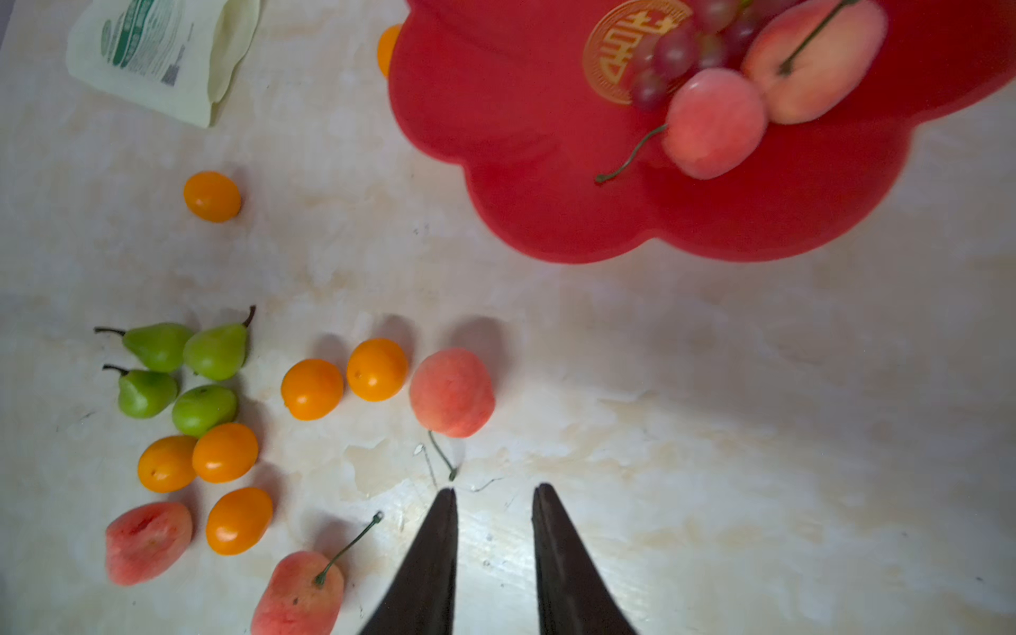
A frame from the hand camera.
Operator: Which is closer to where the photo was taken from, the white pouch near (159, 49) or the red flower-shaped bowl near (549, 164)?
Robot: The red flower-shaped bowl sits closer.
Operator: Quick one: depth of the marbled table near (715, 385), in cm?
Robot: Approximately 16.8 cm.
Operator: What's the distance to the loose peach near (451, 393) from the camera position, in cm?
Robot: I'd say 16.2 cm.
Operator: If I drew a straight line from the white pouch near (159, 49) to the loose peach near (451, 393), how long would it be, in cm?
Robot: Around 37.3 cm.
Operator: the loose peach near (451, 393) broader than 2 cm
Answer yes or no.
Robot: Yes.
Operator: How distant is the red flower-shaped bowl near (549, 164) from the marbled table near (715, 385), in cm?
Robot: My estimate is 13.2 cm.
